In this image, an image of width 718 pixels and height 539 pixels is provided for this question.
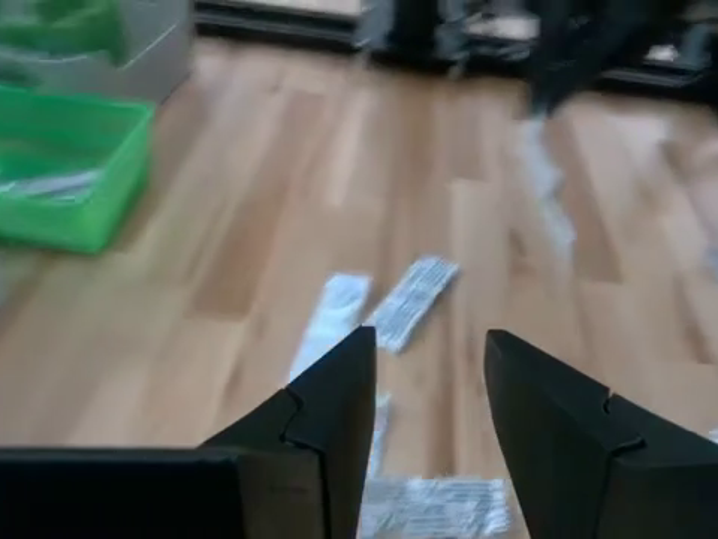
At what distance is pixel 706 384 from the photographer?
0.29 m

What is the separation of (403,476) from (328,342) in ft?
0.30

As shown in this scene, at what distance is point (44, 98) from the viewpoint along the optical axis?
0.37m

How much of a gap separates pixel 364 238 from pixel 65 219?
19.3 centimetres

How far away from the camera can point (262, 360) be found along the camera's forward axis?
29.2 cm

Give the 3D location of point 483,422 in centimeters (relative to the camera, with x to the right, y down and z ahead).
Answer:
(7.2, 8.8, 27.2)

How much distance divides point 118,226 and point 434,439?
0.26 m

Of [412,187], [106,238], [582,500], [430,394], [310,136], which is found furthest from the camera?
[310,136]

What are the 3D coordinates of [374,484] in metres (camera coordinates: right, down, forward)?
(0.008, 0.110, 0.246)

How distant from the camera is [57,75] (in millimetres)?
363

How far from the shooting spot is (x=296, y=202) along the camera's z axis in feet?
1.27

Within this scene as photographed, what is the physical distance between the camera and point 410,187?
0.41 metres

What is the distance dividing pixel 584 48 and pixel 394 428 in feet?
0.69

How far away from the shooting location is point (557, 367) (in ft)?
0.27

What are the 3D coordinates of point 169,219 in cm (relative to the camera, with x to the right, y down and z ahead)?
(-13.9, -3.7, 36.6)

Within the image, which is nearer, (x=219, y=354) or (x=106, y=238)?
(x=219, y=354)

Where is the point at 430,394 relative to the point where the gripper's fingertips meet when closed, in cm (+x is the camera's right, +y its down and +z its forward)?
(2.5, 5.3, 17.4)

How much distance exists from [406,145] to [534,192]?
0.408 feet

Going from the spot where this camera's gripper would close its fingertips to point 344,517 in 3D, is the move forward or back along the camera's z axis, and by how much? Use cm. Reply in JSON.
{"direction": "back", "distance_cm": 3.6}

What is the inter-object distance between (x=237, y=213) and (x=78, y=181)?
0.12 metres

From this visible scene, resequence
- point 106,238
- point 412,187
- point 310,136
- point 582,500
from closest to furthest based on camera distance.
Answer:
point 582,500, point 106,238, point 412,187, point 310,136

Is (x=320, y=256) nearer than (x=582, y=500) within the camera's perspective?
No

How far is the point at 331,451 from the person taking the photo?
0.202 ft

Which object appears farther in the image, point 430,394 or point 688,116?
point 688,116

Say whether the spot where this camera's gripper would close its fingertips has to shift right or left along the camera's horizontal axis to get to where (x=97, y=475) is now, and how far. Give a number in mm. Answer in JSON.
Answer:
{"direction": "left", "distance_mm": 36}

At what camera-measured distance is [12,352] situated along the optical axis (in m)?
0.29

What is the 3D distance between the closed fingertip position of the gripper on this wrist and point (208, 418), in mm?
195
